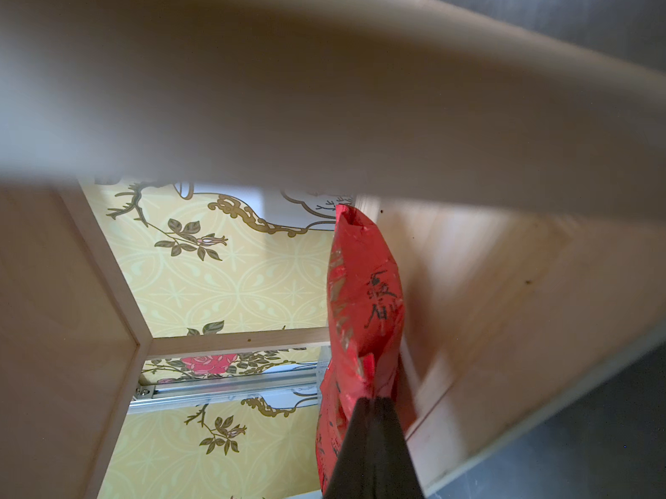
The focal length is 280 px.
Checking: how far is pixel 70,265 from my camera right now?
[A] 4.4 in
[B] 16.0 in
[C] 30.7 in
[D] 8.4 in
D
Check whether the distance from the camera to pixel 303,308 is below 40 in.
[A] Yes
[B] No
A
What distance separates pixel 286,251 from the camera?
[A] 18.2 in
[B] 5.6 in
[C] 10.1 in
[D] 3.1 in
A
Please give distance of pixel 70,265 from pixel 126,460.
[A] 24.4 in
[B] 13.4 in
A
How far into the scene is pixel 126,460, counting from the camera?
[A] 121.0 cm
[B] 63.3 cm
B
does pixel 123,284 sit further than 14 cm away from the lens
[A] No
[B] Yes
B
